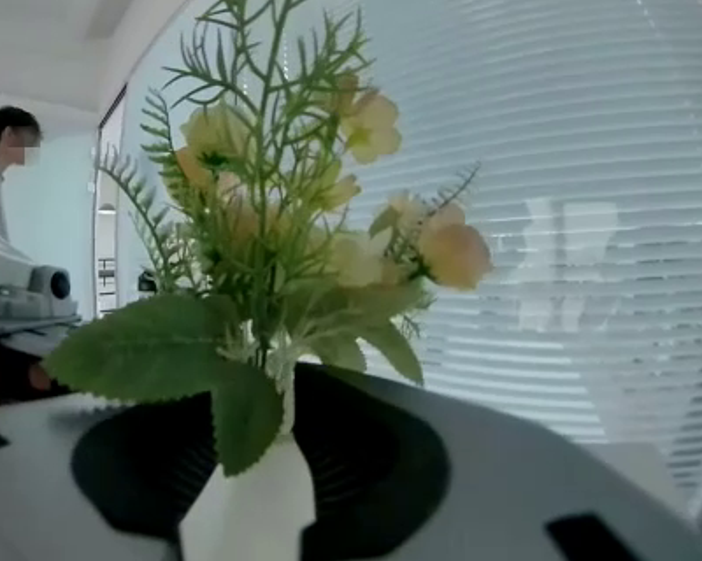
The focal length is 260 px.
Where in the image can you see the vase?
[250,551]

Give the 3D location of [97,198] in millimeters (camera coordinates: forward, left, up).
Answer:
(1495, 2091, 623)

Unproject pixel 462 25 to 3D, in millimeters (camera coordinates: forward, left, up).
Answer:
(347, -232, 434)

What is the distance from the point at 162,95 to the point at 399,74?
3.556ft

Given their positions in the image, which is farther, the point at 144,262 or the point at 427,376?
the point at 144,262

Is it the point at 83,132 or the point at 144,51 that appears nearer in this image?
the point at 144,51

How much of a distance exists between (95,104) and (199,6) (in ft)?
6.16

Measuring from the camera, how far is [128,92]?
39.29 inches

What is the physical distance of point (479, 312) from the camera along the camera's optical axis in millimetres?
428

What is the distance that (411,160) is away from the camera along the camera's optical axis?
0.44 m

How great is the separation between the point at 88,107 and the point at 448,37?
2.90 meters

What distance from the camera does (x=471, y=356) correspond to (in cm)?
44.2

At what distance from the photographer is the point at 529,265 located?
0.39 meters

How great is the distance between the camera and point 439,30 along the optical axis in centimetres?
36.5

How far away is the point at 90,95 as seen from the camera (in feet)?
4.21

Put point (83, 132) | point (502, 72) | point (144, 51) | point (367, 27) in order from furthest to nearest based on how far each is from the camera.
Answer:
point (83, 132) → point (144, 51) → point (367, 27) → point (502, 72)

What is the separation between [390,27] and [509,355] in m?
0.63

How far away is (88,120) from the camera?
1303mm
